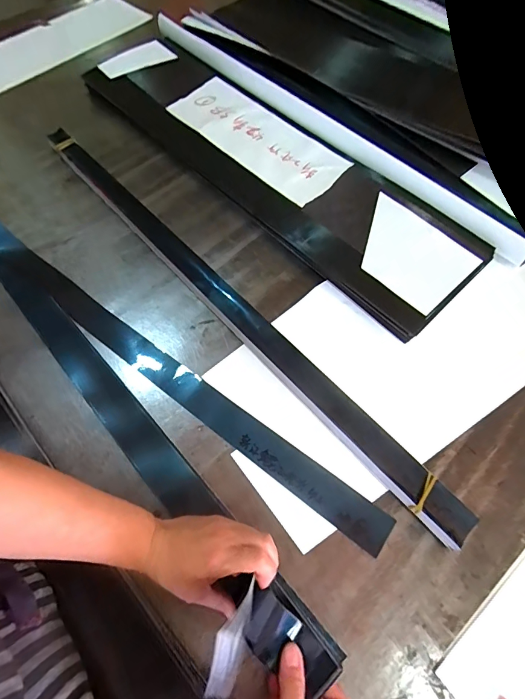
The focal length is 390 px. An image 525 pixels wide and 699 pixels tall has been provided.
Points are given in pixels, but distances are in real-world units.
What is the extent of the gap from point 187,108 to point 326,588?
0.845m

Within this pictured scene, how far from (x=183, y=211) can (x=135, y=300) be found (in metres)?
0.202

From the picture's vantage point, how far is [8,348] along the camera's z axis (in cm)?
54.2

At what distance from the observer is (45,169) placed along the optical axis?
2.285 ft

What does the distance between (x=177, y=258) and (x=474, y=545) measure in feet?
1.820

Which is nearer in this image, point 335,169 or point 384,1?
point 335,169

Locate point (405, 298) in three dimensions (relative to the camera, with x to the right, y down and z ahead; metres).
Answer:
(0.208, -0.074, 0.558)

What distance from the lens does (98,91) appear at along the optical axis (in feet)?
2.593

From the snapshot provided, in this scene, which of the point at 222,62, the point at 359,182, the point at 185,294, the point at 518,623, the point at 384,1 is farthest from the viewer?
the point at 384,1

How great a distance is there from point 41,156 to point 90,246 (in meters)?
0.229

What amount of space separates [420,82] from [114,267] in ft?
4.249

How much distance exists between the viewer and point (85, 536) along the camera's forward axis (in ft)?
1.103

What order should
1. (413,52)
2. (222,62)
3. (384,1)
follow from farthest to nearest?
(413,52) > (384,1) > (222,62)

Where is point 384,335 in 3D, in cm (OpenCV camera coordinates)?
(17.6, -2.0, 55.7)

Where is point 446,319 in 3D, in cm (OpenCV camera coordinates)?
(27.0, -4.4, 56.5)

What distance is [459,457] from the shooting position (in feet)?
1.585

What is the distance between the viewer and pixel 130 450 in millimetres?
490

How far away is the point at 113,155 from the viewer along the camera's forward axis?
2.377 ft

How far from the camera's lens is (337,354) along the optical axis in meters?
0.544

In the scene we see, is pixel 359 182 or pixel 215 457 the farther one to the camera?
pixel 359 182

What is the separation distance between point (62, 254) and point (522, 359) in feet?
2.339

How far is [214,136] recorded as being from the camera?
730 mm

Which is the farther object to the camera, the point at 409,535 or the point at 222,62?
the point at 222,62
